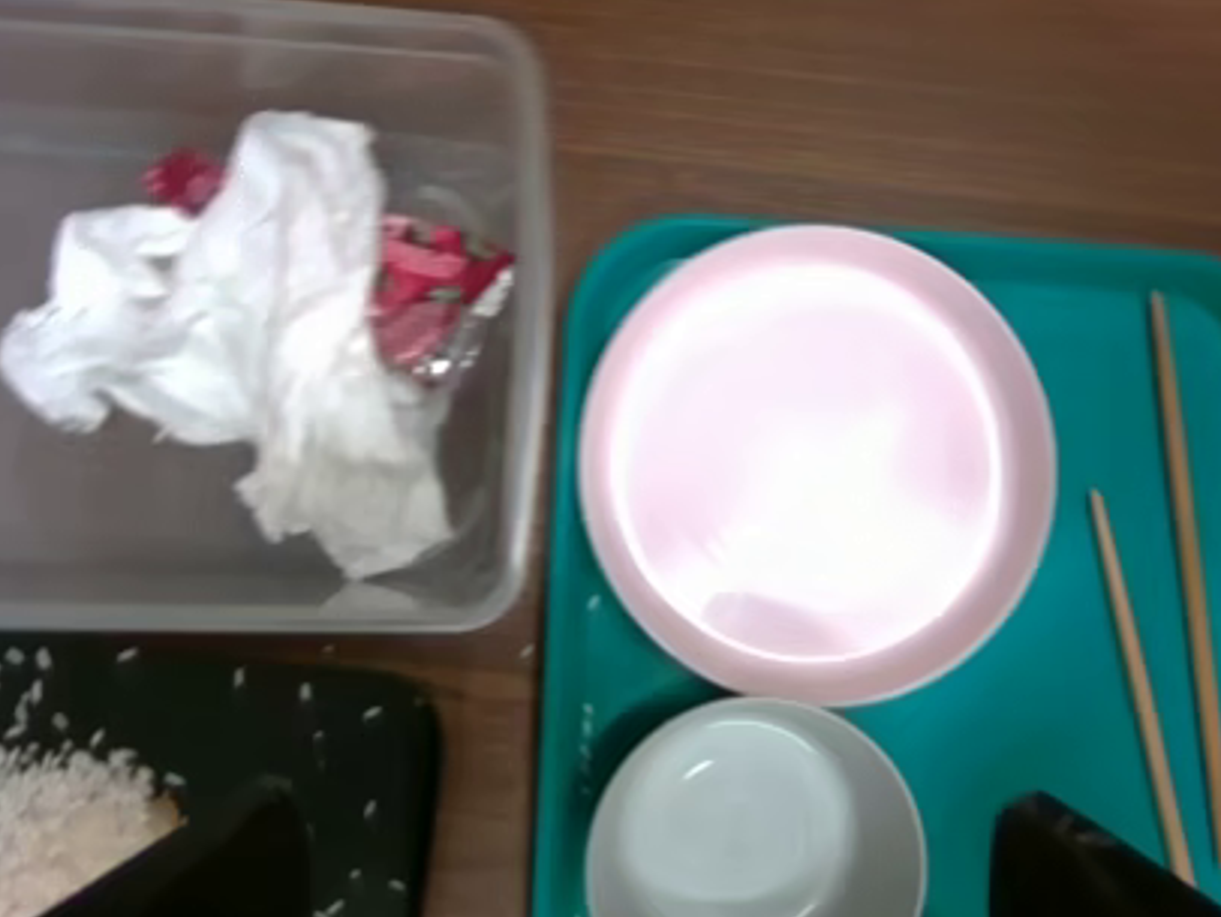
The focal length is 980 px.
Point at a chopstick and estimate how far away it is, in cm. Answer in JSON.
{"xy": [1105, 527], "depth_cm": 40.5}
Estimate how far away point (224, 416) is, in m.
0.350
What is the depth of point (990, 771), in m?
0.396
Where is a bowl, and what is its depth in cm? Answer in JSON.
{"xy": [756, 846], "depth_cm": 37.8}
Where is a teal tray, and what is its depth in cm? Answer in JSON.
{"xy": [1018, 726], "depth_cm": 39.8}
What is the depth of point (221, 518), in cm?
37.7
